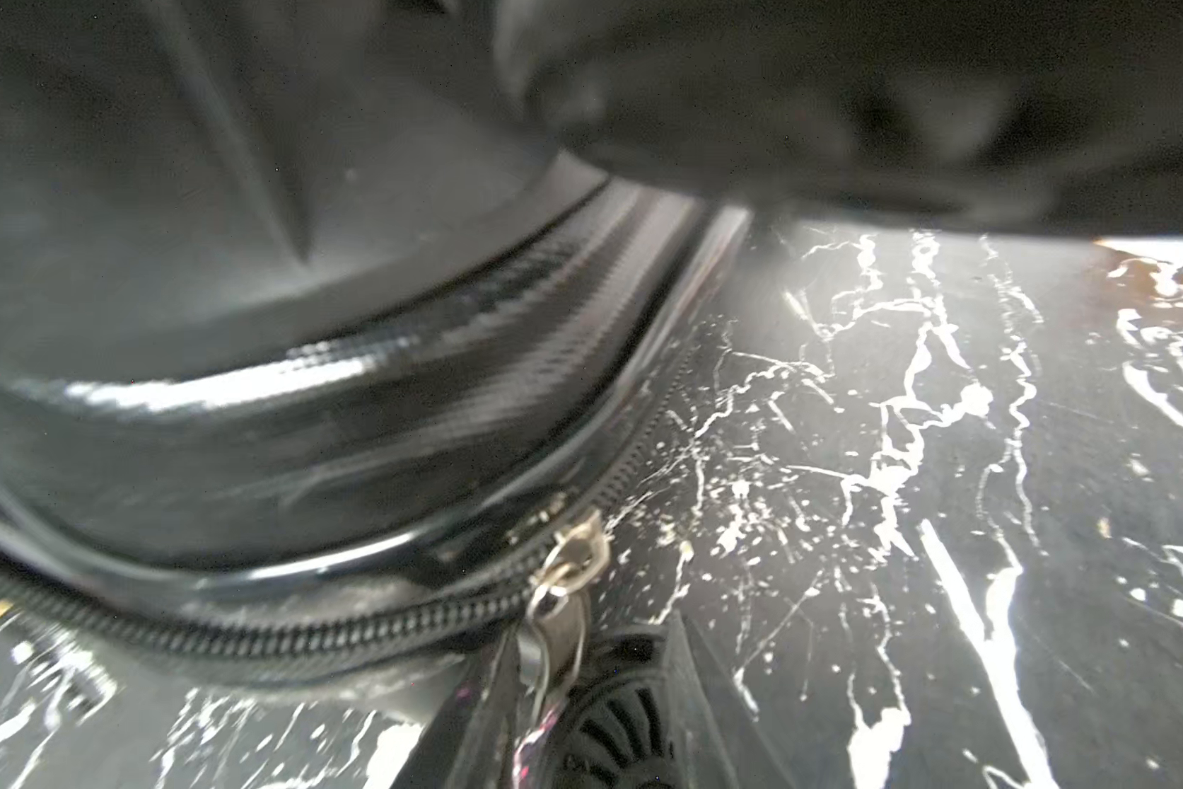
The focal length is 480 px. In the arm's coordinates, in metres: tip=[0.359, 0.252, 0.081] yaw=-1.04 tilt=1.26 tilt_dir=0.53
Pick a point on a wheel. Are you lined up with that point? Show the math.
Wheel: pixel (619, 734)
Going straight down, the gripper lands at: (596, 722)
Offset right in the image ~ 0.003 m
Offset up in the image ~ -0.019 m
Image right, in the arm's axes = (cos(yaw), sin(yaw)) = (cos(-1.04), sin(-1.04)) = (0.506, -0.862)
Image up, in the arm's axes = (-sin(yaw), cos(yaw)) = (0.862, 0.506)
Move = offset right * image right + offset up * image up = 0.003 * (0.506, -0.862) + (-0.019) * (0.862, 0.506) = (-0.015, -0.012) m
Goal = tip + move = (0.359, 0.252) + (-0.015, -0.012) = (0.344, 0.240) m
Length of the move = sqrt((-0.015)**2 + (-0.012)**2) = 0.019 m
Lined up (within 0.02 m)? 0.019 < 0.02, so yes
